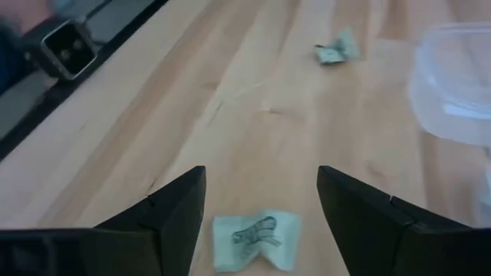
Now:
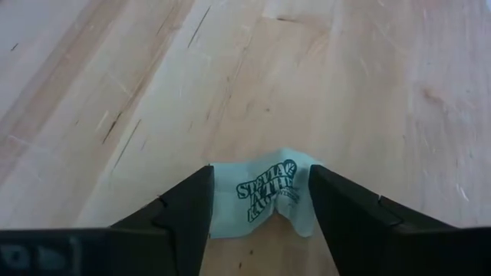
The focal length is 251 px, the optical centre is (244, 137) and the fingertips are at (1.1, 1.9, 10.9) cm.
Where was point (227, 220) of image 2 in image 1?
[224, 258]
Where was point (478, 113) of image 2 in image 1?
[407, 184]
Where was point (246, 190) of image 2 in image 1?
[239, 237]
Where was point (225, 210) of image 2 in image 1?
[223, 251]
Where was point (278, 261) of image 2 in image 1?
out of view
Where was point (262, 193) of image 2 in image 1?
[251, 240]
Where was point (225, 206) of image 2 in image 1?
[223, 248]
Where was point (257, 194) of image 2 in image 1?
[247, 240]
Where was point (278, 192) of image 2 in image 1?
[262, 240]
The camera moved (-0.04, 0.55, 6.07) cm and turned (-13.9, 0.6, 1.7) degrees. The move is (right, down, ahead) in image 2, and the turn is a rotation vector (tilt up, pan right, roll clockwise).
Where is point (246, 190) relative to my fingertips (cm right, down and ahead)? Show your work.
In image 1: (239, 237)
Lens distortion: too large to triangulate
Depth by eye ~ 10.2 cm
Right of the camera = (x - centre x) * depth / focal length = (246 - 244) * 10.2 / 251 = 0.1 cm
Down from the camera = (y - centre y) * depth / focal length = (190 - 137) * 10.2 / 251 = 2.2 cm
Offset = (right, down, depth) - fingertips = (0.1, 2.2, 10.2) - (1.1, 1.9, 10.9) = (-1.0, 0.3, -0.7) cm
Between the fingers? yes
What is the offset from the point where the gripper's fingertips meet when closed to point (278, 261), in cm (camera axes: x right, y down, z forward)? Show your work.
In image 1: out of view, so can't triangulate
Depth by eye ~ 9.9 cm
Right of the camera = (x - centre x) * depth / focal length = (278 - 244) * 9.9 / 251 = 1.3 cm
Down from the camera = (y - centre y) * depth / focal length = (261 - 137) * 9.9 / 251 = 4.9 cm
Offset = (right, down, depth) - fingertips = (1.3, 4.9, 9.9) - (1.1, 1.9, 10.9) = (0.2, 3.0, -1.0) cm
Between the fingers? no
